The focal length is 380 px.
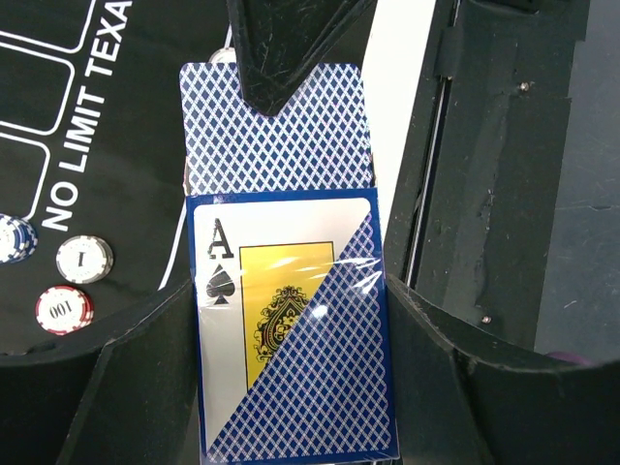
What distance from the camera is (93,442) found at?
0.071 m

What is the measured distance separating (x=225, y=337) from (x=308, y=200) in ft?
0.172

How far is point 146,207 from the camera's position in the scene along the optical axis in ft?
1.118

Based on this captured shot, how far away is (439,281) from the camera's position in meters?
0.372

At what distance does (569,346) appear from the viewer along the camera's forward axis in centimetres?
38.3

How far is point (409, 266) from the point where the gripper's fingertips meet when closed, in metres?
0.247

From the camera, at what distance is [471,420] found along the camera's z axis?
0.196 ft

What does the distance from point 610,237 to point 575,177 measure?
73 millimetres

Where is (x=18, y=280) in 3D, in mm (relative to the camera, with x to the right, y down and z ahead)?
(-249, 38, 324)

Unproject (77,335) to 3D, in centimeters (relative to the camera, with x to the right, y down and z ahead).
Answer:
(-5.1, 2.2, 8.4)

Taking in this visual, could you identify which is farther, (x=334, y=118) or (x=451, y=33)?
(x=451, y=33)

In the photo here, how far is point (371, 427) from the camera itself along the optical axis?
0.404ft

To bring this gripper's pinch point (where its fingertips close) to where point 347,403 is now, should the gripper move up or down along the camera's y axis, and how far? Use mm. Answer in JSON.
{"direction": "down", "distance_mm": 37}

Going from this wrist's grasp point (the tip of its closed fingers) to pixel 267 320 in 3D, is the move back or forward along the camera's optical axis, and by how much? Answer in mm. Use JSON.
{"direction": "back", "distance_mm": 26}

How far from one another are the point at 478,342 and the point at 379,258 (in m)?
0.053

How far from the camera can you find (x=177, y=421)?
0.109m

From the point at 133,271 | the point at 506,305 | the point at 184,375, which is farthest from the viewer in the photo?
the point at 506,305

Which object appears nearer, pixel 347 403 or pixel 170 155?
pixel 347 403

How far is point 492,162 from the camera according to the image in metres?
0.384

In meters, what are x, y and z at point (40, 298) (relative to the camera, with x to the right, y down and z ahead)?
(-0.225, 0.052, 0.317)

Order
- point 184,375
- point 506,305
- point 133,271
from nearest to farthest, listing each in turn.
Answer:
point 184,375 → point 133,271 → point 506,305

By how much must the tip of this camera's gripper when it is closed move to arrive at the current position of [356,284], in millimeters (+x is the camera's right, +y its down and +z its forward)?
(21, -1, -22)

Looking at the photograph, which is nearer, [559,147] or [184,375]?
[184,375]

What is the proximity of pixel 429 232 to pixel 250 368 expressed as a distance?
0.292 m

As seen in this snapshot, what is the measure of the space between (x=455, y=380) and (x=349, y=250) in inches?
2.65

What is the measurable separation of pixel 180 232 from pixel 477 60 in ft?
1.126

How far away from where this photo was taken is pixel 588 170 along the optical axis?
39.7cm
